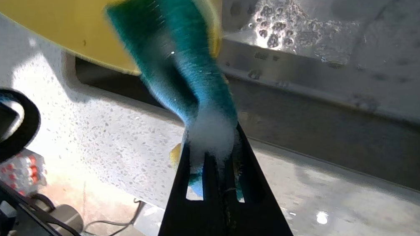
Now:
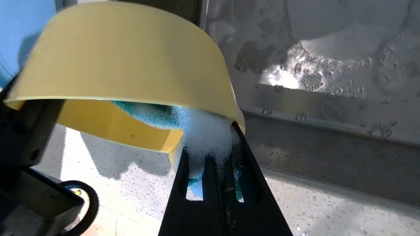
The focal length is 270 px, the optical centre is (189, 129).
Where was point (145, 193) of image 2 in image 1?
[112, 161]
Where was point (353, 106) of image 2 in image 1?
[344, 76]
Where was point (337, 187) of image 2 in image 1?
[332, 164]
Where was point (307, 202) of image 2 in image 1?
[298, 180]
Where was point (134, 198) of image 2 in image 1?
[97, 166]
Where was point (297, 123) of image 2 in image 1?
[282, 90]
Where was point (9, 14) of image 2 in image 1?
out of view
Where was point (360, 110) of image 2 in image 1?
[351, 80]
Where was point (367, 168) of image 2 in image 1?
[360, 144]
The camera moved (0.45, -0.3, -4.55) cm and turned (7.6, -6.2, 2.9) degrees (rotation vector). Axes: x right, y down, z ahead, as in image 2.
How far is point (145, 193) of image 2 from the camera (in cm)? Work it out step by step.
In image 1: (112, 161)
Lens distortion: small
With the camera's turn undone = (112, 161) rotated by (-7.6, 6.2, -2.9) degrees = (144, 200)
Disparity in y = 200 − 193 = 7 px, too small to triangulate
Depth ≈ 32.6 cm
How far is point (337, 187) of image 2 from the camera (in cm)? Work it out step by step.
In image 1: (332, 164)
Lens distortion: small
With the camera's turn undone = (332, 164) rotated by (-7.6, 6.2, -2.9) degrees = (379, 196)
Disparity in x = 379 − 337 = 42 px
Pixels from centre = 379 − 189 = 190 px
Depth = (focal length × move right − pixels from centre × move ahead) ÷ disparity = (270 × 0.45 − 190 × (-4.55)) ÷ 42 = (121.5 − (-864.5)) ÷ 42 = 986 ÷ 42 = 23.5 cm
